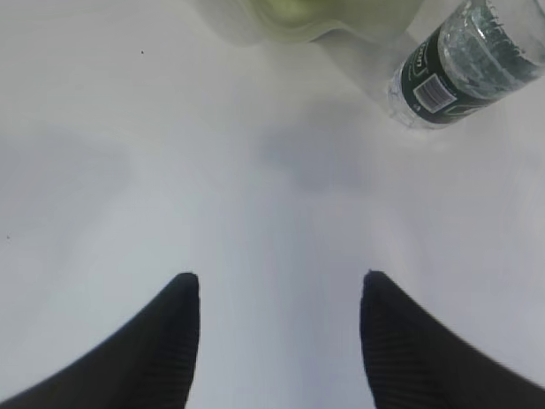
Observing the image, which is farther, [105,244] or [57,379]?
[105,244]

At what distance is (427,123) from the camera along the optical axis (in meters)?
0.316

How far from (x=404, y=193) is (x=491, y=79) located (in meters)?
0.114

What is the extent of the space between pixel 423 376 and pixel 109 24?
327mm

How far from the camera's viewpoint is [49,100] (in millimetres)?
308

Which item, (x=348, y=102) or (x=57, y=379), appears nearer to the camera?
(x=57, y=379)

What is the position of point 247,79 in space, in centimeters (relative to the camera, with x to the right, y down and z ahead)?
(-1.9, -9.5, 32.8)

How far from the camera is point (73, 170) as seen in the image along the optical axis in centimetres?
30.5

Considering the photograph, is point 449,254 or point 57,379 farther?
point 449,254

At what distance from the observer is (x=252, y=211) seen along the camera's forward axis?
31.7cm

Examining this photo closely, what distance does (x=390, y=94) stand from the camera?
1.092 feet

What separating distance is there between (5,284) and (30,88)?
136 millimetres

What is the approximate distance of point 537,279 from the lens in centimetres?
33.9

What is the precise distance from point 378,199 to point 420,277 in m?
0.066

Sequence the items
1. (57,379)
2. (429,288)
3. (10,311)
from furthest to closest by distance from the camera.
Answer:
(429,288) > (10,311) > (57,379)

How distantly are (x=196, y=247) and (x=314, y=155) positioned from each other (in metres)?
0.111

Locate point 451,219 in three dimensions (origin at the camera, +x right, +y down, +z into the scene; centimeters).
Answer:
(13.7, 1.1, 33.5)

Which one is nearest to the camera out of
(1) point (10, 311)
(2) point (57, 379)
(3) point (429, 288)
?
(2) point (57, 379)

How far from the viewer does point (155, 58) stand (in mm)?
321

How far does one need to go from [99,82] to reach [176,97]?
55mm

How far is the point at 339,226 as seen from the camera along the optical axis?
32.4cm

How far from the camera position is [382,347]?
0.102m

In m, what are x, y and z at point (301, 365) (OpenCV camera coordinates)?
(0.020, 0.113, 0.311)
